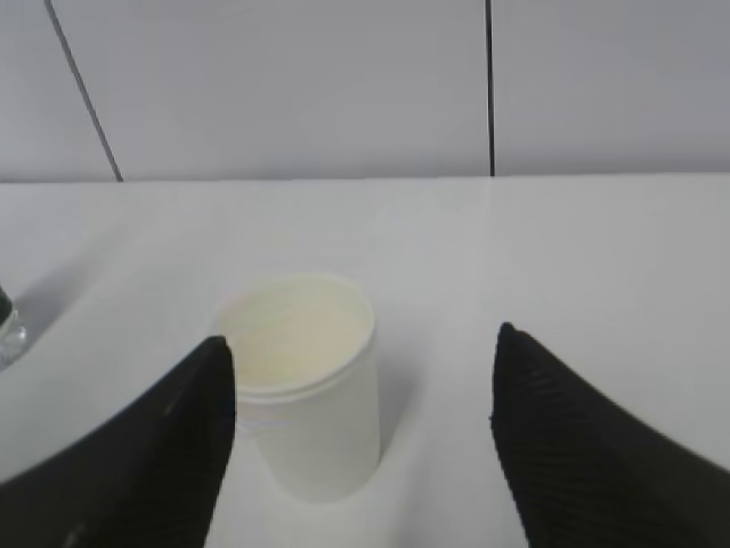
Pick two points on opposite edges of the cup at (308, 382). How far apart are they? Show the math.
True size ≈ 10.4 cm
Edge pixels: (287, 276), (331, 500)
Size in pixels = √((331 - 287)² + (500 - 276)²) = 228 px
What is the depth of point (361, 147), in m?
0.532
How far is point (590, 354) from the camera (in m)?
0.306
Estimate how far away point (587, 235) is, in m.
0.399
